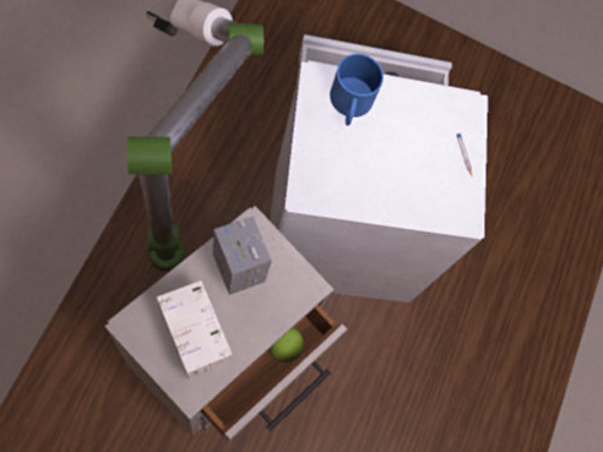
### How far does the camera sit from the box near <240, 255> in feet? Return JSON.
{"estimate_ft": 3.7}

### When you look at this picture and think about how far things are from the camera, which would you say is nearer, the spot at pixel <412, 299> or the mug near <358, 81>? Return JSON.
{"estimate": "mug near <358, 81>"}

### Camera-to-spot at pixel <309, 288> range in feet? Return JSON.
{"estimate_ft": 4.1}

### Estimate the true distance between the box near <240, 255> and the mug near <358, 81>. In feet, please. Return JSON.
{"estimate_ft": 1.3}

### Ranking the spot at pixel <292, 238> and the spot at pixel <345, 293> by distance from the camera, which comes out farther? Return JSON.
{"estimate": "spot at pixel <345, 293>"}

### What depth does the camera see the spot at pixel <152, 249> at in feet? Return JSON.
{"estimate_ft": 5.0}

### Pick the nearer of the spot at pixel <99, 211> and the spot at pixel <407, 287>. Return JSON.
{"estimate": "spot at pixel <407, 287>"}

